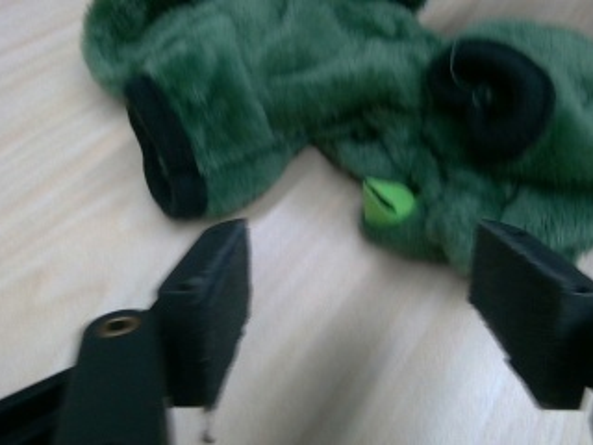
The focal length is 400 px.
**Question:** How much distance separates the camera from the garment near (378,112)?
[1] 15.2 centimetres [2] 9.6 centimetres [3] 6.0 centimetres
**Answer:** 1

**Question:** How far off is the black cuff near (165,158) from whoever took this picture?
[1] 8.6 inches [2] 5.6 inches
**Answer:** 2

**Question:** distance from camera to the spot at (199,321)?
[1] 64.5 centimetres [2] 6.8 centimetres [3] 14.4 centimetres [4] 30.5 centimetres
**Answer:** 2

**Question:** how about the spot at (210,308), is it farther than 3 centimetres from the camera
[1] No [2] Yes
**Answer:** 2

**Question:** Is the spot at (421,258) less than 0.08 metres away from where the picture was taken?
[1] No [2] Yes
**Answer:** 1

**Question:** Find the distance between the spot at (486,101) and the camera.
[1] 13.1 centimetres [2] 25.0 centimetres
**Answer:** 1

